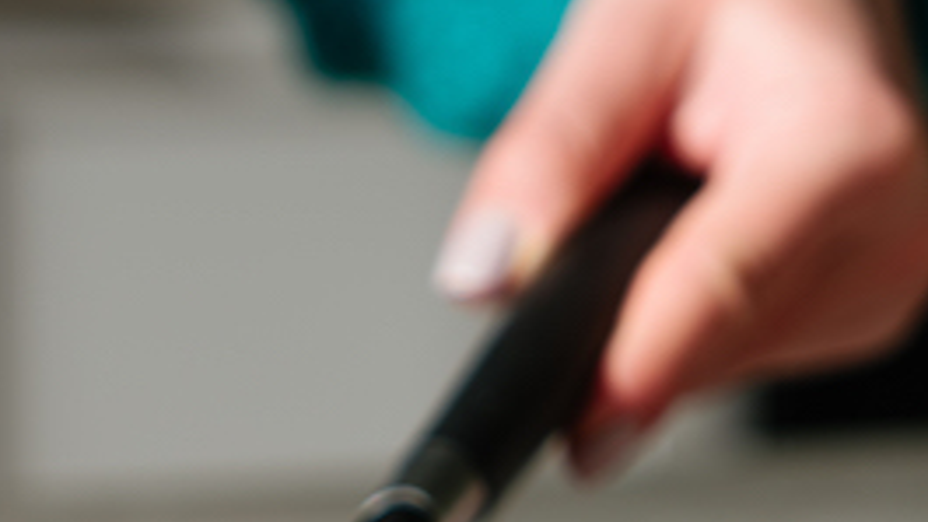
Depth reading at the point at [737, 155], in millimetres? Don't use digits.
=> Seven hundred thirty-four millimetres
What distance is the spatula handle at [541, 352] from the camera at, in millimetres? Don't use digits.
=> Six hundred seventy millimetres
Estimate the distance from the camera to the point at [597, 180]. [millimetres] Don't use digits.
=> Seven hundred thirty-two millimetres
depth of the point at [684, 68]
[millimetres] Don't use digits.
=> Seven hundred forty-nine millimetres
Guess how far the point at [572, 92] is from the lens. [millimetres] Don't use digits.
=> Seven hundred twenty-seven millimetres
